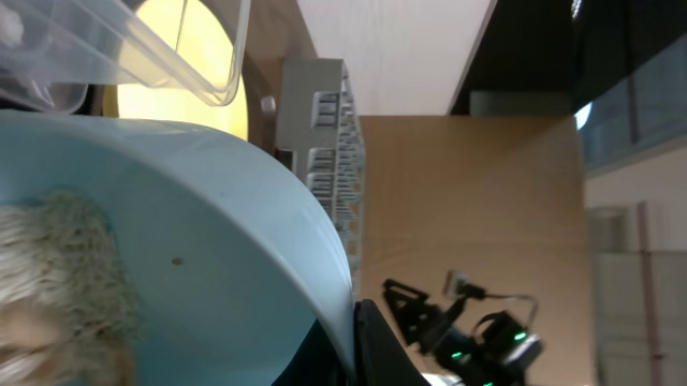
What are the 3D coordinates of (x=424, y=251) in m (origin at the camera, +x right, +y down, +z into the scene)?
(0.246, 0.181, 1.094)

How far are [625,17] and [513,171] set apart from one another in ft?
1.586

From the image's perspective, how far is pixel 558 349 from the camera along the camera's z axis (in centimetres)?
100.3

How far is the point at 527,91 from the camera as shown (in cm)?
111.7

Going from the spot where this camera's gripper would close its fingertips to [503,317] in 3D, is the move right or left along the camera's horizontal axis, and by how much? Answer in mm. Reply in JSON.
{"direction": "right", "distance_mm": 228}

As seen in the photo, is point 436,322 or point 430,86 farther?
point 430,86

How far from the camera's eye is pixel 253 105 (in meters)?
0.454

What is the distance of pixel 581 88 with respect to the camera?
3.481 feet

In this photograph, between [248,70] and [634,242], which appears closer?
[248,70]

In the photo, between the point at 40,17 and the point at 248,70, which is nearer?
the point at 40,17

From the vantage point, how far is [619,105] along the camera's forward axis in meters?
2.002

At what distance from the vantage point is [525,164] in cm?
109.0

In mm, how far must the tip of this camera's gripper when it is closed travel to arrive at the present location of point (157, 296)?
79

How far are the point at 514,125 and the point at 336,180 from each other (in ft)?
2.714

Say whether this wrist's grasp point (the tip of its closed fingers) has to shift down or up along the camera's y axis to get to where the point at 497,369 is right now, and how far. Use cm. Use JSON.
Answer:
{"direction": "down", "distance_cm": 21.5}

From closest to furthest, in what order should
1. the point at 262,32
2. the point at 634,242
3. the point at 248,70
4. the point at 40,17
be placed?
the point at 40,17, the point at 248,70, the point at 262,32, the point at 634,242

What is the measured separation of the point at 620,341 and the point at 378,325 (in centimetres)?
265.5

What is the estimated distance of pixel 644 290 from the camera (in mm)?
2031

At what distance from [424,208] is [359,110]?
38.0 cm

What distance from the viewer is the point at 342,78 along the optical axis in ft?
1.865

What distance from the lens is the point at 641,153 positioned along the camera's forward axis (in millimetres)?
1871

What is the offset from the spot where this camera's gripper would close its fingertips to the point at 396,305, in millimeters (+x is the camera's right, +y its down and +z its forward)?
(73, 126, 403)

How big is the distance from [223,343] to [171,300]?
1.05 inches

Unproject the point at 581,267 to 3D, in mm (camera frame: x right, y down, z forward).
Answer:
(698, 220, 1026)

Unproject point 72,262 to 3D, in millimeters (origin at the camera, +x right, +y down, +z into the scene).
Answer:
(-85, 21, 108)

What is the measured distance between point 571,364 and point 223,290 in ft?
3.934

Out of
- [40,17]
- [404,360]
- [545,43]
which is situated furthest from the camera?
[545,43]
